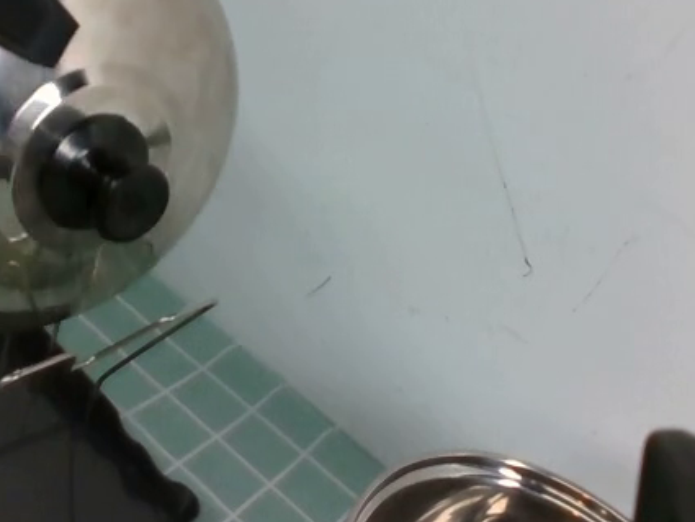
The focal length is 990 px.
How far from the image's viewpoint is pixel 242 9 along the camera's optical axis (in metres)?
0.65

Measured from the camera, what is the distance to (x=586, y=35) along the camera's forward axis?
0.53m

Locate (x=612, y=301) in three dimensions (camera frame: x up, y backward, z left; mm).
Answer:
(-23, -578, -152)

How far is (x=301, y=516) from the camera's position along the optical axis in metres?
0.63

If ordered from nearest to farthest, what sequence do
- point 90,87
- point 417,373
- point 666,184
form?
point 90,87 < point 666,184 < point 417,373

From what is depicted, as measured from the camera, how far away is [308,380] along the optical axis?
0.72 meters

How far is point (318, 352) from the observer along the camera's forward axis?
71.0 cm

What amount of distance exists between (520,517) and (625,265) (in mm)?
152

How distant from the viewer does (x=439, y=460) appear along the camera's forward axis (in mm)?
529

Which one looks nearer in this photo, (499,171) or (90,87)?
(90,87)

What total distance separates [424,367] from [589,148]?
0.19m

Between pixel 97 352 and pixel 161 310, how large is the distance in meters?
0.07

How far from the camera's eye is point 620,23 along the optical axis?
52.2 cm

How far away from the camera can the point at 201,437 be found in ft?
2.13

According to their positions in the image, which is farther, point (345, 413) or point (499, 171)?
point (345, 413)

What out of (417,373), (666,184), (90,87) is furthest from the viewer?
(417,373)

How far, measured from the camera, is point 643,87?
0.53 m

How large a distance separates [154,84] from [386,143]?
20.8 cm

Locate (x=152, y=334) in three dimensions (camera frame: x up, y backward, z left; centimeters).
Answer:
(-5.2, -70.1, 13.8)

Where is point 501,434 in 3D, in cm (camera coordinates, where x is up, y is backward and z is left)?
(-11.2, -65.2, -9.9)

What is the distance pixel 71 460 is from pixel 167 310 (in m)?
0.16

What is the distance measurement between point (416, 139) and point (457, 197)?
43 mm

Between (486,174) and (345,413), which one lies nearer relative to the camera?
(486,174)
